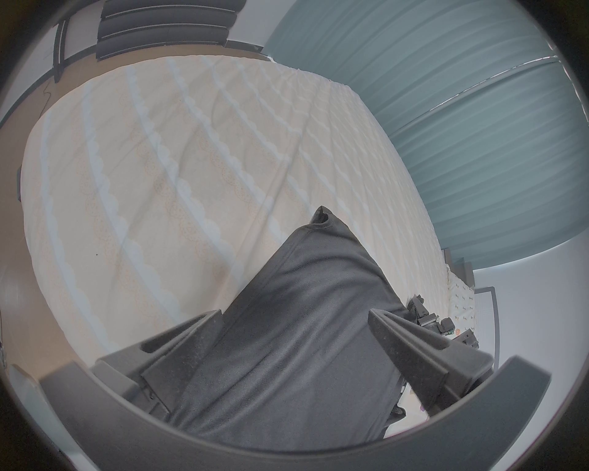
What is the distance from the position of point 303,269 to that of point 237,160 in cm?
17.3

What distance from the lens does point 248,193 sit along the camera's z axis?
19.7cm

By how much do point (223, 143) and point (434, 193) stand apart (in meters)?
1.662

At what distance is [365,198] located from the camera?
14.61 inches

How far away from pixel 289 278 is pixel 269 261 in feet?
0.108

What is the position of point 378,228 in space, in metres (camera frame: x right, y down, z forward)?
(0.214, -0.018, 0.375)

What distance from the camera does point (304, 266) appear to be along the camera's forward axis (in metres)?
0.208

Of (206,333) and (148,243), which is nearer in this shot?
(206,333)

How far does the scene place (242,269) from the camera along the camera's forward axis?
16.9cm

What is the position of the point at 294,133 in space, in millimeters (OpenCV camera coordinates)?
(0, -201, 281)

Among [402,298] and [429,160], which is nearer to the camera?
[402,298]

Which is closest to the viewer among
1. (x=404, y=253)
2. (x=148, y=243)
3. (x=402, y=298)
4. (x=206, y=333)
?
(x=206, y=333)

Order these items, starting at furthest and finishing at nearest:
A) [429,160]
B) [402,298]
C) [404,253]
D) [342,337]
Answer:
[429,160], [404,253], [402,298], [342,337]

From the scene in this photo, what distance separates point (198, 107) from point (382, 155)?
0.699 metres

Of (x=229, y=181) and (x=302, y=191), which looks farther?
(x=302, y=191)

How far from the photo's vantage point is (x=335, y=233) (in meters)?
0.251

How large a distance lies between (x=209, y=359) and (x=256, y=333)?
2.16 inches

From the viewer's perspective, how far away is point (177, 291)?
126 mm

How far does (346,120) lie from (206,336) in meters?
0.663

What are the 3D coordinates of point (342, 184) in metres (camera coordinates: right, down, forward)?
(0.103, -0.110, 0.325)

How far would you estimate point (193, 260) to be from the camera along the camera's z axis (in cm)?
14.3

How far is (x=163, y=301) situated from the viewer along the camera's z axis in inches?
4.58

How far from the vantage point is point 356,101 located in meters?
0.707
